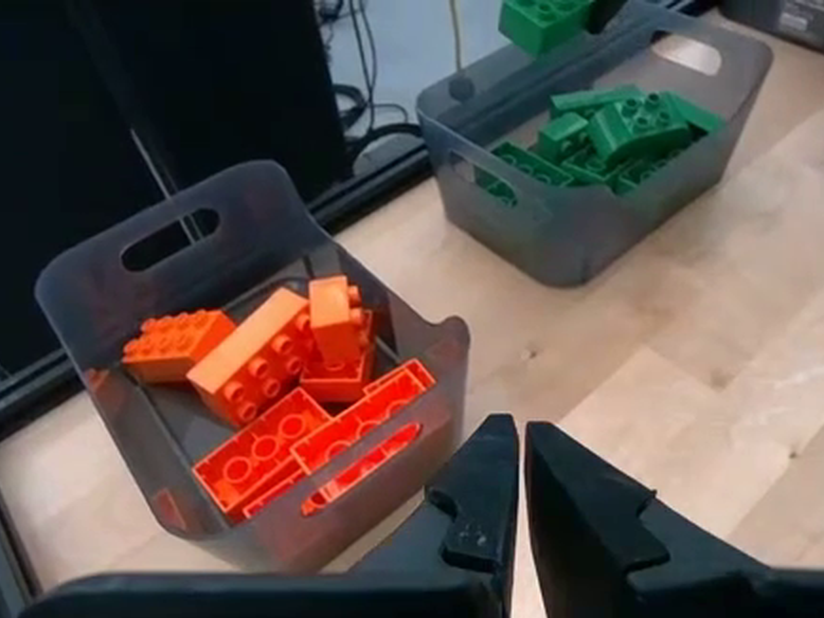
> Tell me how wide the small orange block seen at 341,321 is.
2.5 centimetres
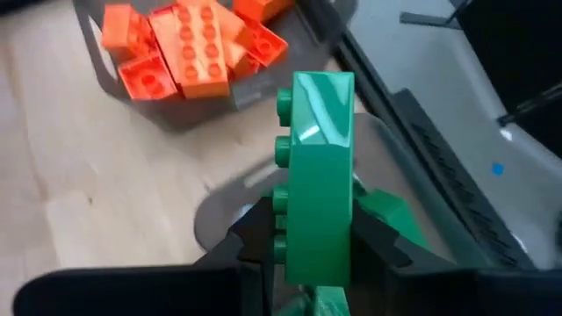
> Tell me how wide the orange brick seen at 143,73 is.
3.2 centimetres
